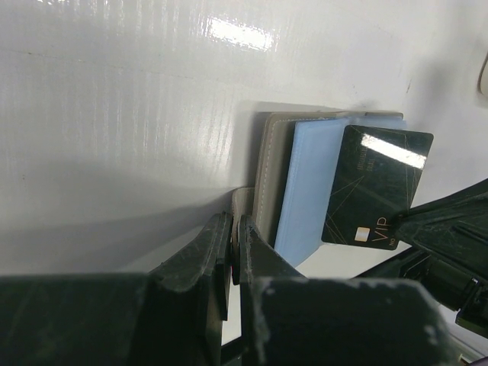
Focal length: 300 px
Operator: Do you know how far the fingertips are from the black credit card @ (x=382, y=160), in meters? Number only.
Robot: 0.106
